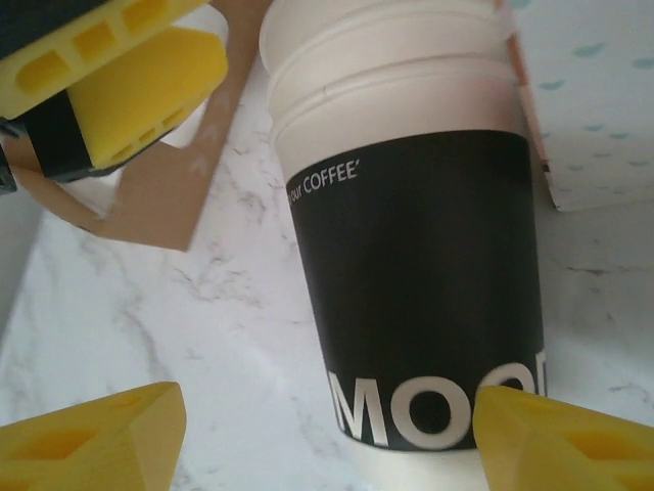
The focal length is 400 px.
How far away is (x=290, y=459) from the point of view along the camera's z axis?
200 mm

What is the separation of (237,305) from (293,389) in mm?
60

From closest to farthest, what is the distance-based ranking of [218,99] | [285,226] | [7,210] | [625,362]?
[625,362] → [285,226] → [218,99] → [7,210]

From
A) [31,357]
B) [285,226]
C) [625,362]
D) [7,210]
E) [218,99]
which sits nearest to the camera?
[625,362]

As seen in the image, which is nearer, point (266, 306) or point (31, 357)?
point (266, 306)

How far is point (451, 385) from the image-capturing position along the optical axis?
0.10 meters

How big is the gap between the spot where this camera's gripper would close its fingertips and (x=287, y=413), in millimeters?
123

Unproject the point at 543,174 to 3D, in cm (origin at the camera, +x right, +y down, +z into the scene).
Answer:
(8.3, -2.8, 15.3)

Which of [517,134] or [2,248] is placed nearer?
[517,134]

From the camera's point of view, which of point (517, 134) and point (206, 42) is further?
point (206, 42)

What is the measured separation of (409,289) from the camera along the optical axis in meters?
0.10

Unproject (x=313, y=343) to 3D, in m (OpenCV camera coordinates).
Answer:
(-0.007, 0.047, 0.202)

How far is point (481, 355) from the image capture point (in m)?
0.10

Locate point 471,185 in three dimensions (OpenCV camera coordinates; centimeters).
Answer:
(3.6, -1.6, 10.0)

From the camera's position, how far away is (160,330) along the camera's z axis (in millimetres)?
272

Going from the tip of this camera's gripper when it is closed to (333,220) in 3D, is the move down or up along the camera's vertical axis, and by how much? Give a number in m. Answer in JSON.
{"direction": "up", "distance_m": 0.044}

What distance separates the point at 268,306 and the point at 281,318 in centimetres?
1.2

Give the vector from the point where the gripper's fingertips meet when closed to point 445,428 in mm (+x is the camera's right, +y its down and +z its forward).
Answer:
(30, 10, 9)

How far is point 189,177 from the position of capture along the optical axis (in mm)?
248

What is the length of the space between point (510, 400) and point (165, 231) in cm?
22.2

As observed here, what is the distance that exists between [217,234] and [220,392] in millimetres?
94

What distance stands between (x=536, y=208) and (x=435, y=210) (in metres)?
0.08

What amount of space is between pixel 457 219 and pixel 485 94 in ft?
0.11

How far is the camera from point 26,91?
73 millimetres

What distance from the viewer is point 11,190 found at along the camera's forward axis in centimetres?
12.3

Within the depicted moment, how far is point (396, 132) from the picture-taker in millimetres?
100

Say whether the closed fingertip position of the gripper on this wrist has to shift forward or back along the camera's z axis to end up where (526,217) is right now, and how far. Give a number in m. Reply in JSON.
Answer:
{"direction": "forward", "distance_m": 0.017}
